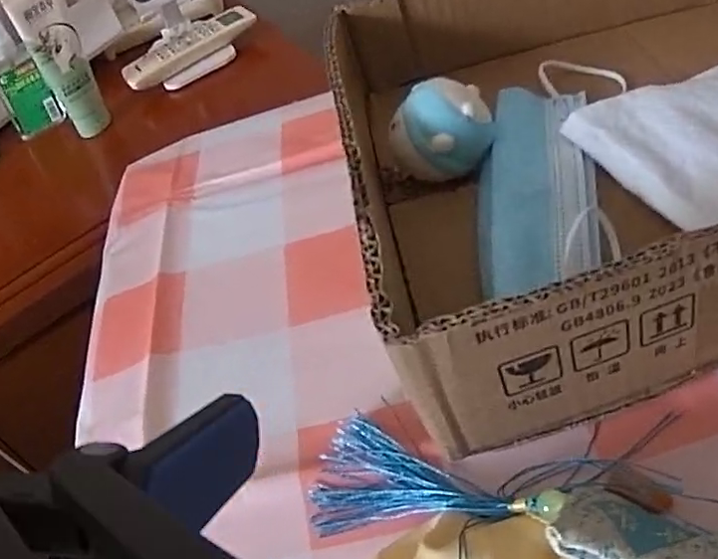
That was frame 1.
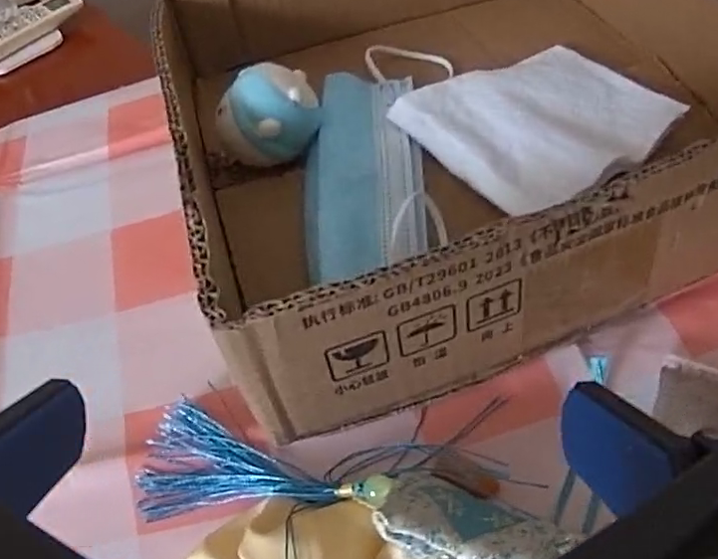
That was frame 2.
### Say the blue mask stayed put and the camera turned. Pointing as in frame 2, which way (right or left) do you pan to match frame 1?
left

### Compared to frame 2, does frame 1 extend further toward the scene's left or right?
left

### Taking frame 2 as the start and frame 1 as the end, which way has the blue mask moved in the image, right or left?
right

